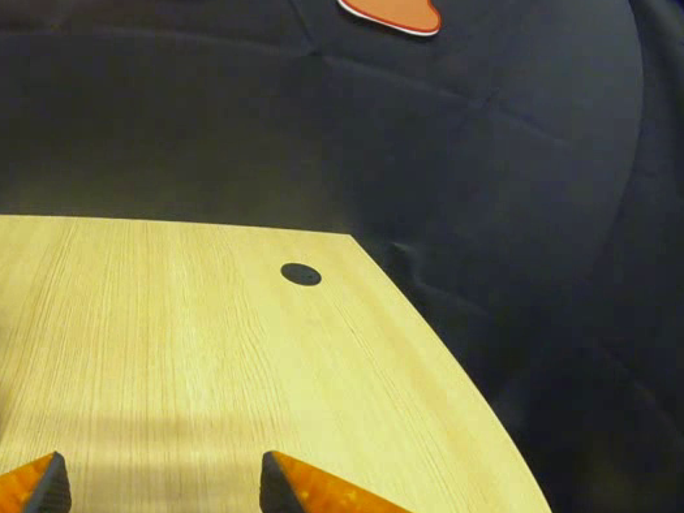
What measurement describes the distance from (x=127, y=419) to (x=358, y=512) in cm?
20.5

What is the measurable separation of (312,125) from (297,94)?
0.054m

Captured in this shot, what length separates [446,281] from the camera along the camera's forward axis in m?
0.775

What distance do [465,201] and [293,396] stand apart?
21.43 inches

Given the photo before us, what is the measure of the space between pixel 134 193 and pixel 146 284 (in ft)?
0.626

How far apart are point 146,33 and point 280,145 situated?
0.789 ft

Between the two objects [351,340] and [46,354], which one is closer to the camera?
[46,354]

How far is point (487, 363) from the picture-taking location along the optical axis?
90.1 cm

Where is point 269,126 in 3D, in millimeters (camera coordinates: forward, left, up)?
(524, 84, 193)

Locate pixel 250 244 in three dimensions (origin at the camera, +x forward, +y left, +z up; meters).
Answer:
(0.552, 0.122, 0.019)

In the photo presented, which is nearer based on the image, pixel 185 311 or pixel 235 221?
pixel 185 311

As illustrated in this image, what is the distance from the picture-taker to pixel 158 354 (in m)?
0.304

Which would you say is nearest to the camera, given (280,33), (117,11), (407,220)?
(117,11)

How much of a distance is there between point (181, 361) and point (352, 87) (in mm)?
446

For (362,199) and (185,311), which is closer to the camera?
(185,311)

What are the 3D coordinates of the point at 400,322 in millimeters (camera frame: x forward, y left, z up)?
(479, -71, -82)

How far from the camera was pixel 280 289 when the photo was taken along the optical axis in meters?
0.462

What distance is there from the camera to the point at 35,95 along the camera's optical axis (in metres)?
0.369

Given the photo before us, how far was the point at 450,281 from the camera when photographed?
2.550 ft

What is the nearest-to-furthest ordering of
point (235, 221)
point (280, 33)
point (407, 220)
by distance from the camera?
point (280, 33), point (235, 221), point (407, 220)

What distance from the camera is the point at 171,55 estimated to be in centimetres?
41.6

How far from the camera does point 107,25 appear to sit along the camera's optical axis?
36.0cm

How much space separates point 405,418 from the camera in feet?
1.096
